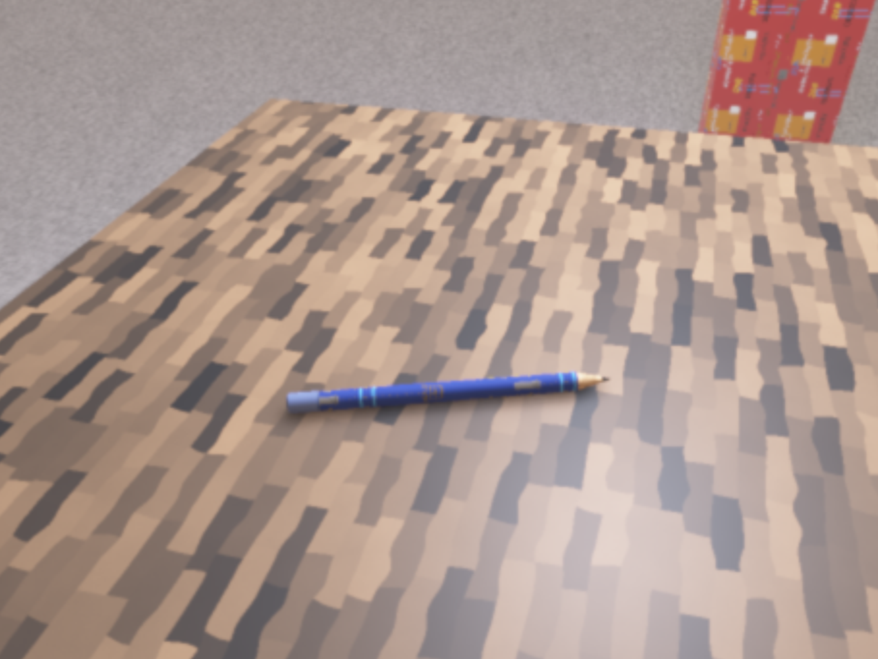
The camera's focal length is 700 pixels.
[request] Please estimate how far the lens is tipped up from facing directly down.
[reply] about 52 deg
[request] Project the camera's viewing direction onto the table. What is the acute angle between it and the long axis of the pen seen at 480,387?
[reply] about 90 deg
